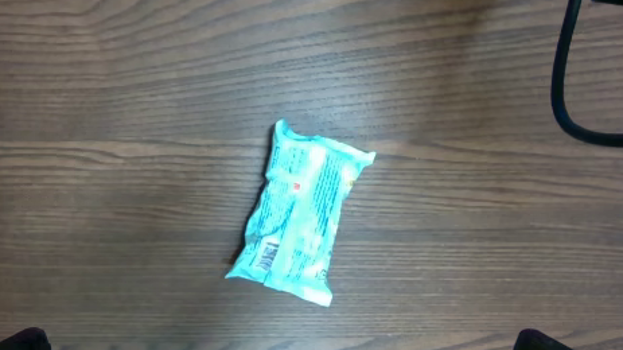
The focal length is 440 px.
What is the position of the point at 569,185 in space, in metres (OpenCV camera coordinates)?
(0.219, 0.009, 0.391)

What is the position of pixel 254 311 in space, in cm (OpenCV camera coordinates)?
(-4.6, 11.2, 34.9)

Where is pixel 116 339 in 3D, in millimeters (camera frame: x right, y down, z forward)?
(-157, 133, 332)

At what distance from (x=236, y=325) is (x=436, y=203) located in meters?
0.193

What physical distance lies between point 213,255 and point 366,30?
0.719 ft

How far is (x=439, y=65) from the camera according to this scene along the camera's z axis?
0.373 m

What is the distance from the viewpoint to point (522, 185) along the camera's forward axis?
38.5 cm

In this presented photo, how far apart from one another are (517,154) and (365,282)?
0.549 ft

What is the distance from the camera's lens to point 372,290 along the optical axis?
0.365 metres

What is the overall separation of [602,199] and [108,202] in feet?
1.360

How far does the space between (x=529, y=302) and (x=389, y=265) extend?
129mm

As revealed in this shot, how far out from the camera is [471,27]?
378 mm

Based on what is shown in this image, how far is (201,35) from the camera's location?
0.343 meters

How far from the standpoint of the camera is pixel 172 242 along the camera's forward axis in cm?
33.9

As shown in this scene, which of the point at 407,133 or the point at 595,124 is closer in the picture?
the point at 407,133

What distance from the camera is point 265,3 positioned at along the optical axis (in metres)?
0.351

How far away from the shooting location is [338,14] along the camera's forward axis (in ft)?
1.182

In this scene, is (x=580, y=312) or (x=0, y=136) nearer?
(x=0, y=136)

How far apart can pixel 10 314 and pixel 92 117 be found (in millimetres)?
169

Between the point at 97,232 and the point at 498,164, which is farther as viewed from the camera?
the point at 498,164

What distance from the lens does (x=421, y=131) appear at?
371 millimetres
